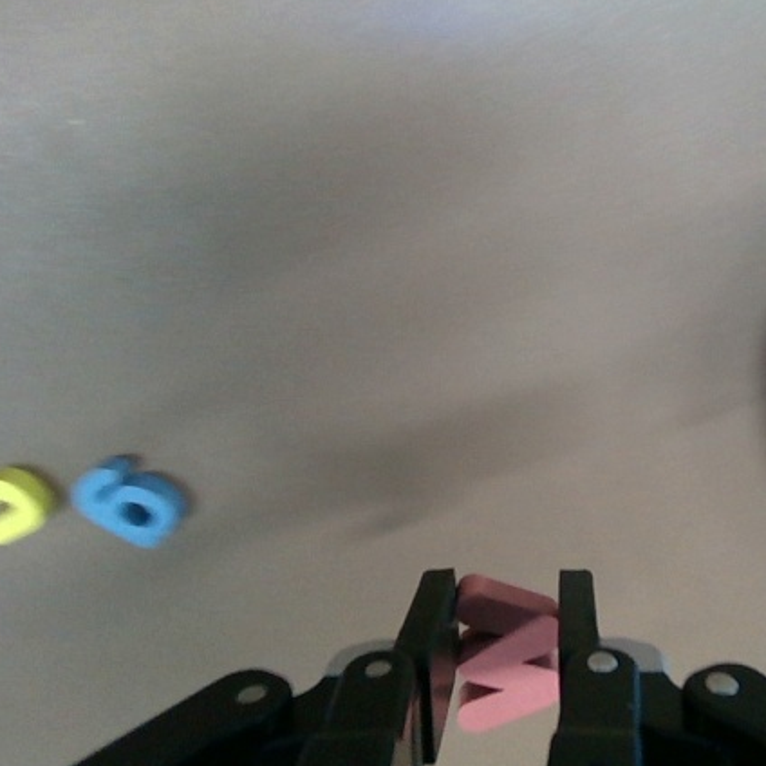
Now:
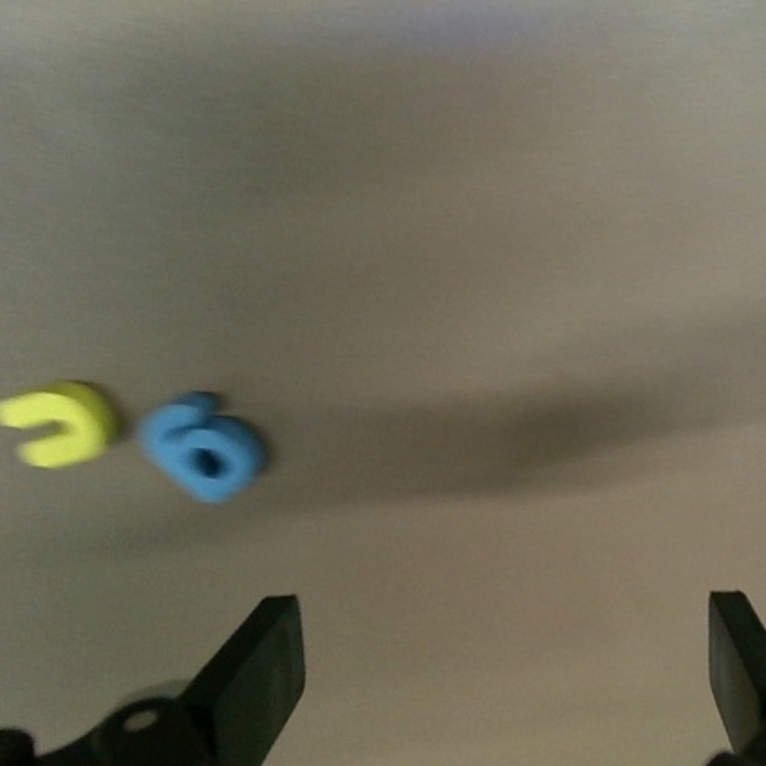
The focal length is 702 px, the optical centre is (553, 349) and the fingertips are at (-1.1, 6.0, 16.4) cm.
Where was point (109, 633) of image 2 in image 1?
[85, 680]
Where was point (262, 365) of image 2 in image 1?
[166, 423]
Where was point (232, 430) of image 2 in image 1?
[152, 483]
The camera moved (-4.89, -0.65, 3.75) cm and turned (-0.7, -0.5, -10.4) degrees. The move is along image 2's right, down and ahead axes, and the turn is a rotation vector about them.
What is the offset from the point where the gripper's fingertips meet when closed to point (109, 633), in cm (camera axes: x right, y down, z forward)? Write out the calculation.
In image 1: (85, 680)
Lens distortion: small
Corrected for the turn = (85, 680) rotated by (0.7, 0.5, 10.4) degrees = (45, 580)
Shift in x = 45 - 109 = -64 px
Pixels from centre = 45 - 553 = -508 px
Depth = (focal length × move right - pixels from centre × move ahead) / shift = (702 × (-4.89) - (-508) × 3.75) / (-64) = (-3432.78 - (-1905)) / (-64) = -1527.78 / (-64) = 23.9 cm
Right of the camera ≈ -15.3 cm
Down from the camera ≈ 9.8 cm
From the fingertips = (right, down, depth) - fingertips = (-15.3, 9.8, 23.9) - (-1.1, 6.0, 16.4) = (-14.2, 3.8, 7.5) cm
Would the fingertips close on that exact spot? no
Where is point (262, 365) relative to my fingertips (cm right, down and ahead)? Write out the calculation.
In image 1: (166, 423)
Lens distortion: small
Corrected for the turn = (166, 423) rotated by (0.7, 0.5, 10.4) degrees = (168, 344)
Shift in x = 168 - 262 = -94 px
Pixels from centre = 168 - 553 = -385 px
Depth = (focal length × move right - pixels from centre × move ahead) / shift = (702 × (-4.89) - (-385) × 3.75) / (-94) = (-3432.78 - (-1443.75)) / (-94) = -1989.03 / (-94) = 21.2 cm
Right of the camera = (x - centre x) × depth / focal length = (262 - 553) × 21.2 / 702 = -8.8 cm
Down from the camera = (y - centre y) × depth / focal length = (365 - 349) × 21.2 / 702 = 0.5 cm
From the fingertips = (right, down, depth) - fingertips = (-8.8, 0.5, 21.2) - (-1.1, 6.0, 16.4) = (-7.7, -5.5, 4.8) cm
Would the fingertips close on that exact spot? no
